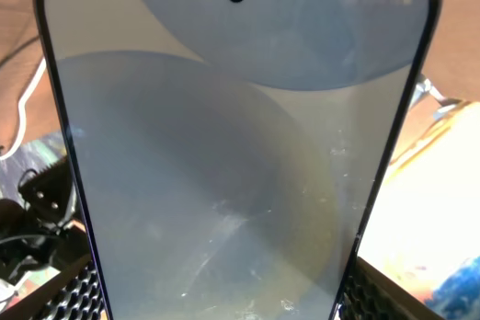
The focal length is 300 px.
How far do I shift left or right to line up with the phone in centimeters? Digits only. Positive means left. -0.5
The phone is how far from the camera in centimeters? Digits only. 6.1
